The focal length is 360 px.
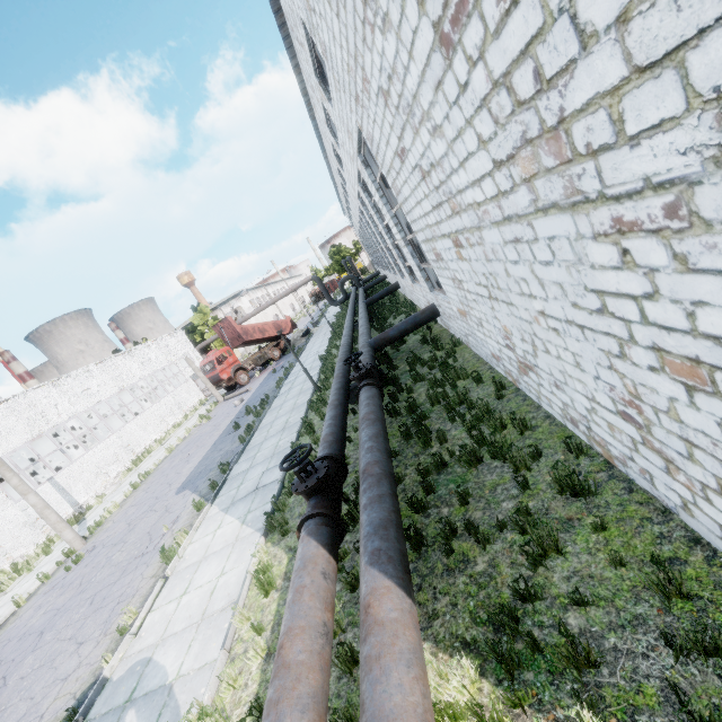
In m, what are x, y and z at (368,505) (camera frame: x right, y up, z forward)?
(0.10, -1.98, 4.94)

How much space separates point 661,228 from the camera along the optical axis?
83.4 inches

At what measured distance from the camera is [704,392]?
252cm

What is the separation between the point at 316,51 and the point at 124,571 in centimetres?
1588

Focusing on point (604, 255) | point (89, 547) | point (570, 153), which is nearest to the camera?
point (570, 153)

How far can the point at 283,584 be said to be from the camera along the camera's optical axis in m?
6.49

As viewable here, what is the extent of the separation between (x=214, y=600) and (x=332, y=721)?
429 cm

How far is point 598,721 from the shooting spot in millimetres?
2971

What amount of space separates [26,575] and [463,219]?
2311cm

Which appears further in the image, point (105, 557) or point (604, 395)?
point (105, 557)

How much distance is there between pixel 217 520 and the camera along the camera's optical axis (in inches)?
410

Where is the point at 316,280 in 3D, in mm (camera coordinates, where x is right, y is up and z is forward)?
(-5076, 9189, 41125)

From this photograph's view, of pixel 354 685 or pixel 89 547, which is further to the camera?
pixel 89 547

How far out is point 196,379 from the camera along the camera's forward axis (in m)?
39.1

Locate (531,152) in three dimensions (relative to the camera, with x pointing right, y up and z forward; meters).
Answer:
(1.37, 1.67, 2.90)

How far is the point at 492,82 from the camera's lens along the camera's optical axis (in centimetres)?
289

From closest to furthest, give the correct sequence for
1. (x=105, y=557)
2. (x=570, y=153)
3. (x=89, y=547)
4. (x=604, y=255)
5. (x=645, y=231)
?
(x=645, y=231) < (x=570, y=153) < (x=604, y=255) < (x=105, y=557) < (x=89, y=547)

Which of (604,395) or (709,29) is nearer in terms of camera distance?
(709,29)

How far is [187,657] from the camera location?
6.21 meters

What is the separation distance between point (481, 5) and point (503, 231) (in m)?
2.14

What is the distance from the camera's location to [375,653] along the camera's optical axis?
3086mm

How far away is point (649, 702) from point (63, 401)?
30.9 meters

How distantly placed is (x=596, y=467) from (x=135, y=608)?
10.3 metres
